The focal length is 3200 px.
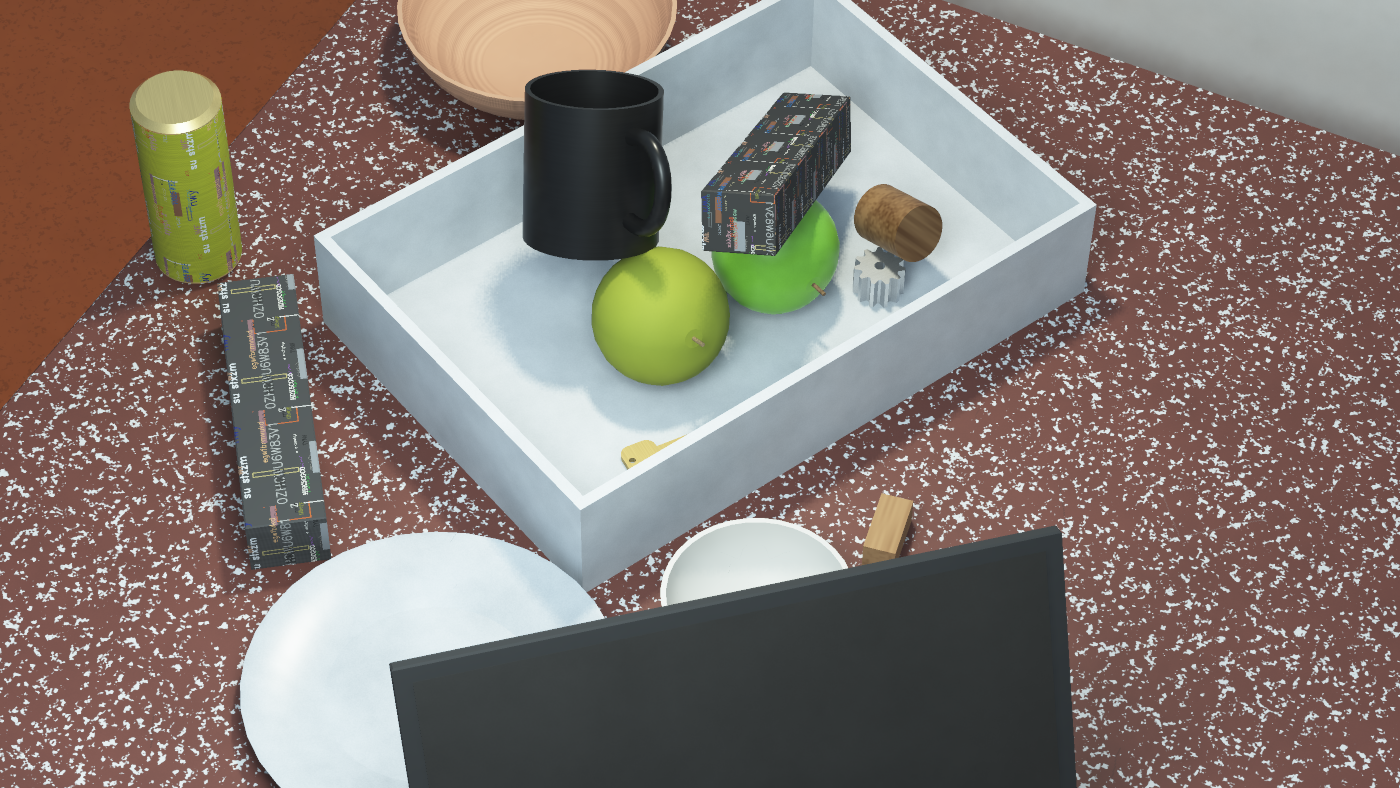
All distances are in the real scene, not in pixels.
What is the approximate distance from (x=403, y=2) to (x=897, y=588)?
25.62 inches

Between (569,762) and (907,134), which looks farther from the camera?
(907,134)

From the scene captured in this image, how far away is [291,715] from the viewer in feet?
5.63

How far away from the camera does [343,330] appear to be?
189.9 centimetres

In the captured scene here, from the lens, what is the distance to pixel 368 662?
174.9 cm

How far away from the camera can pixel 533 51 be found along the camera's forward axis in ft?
6.80

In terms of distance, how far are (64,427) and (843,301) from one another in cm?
46.8

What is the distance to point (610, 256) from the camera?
183.6cm

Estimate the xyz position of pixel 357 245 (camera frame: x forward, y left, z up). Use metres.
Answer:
(1.884, 0.202, 0.088)

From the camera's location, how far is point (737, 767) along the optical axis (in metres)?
1.57

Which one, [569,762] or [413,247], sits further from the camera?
[413,247]

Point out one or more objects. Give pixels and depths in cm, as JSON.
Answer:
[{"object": "box", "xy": [776, 174], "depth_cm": 180.3}, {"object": "bowl", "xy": [528, 42], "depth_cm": 207.8}]

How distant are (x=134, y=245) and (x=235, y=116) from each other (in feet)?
0.65

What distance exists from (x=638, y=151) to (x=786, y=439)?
0.18m

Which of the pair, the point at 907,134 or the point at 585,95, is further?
the point at 907,134

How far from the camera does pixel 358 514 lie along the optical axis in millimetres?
1823

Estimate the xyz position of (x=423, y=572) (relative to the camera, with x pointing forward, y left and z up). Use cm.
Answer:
(178.2, 15.4, -10.0)

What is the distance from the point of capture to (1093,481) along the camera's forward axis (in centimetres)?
184.5
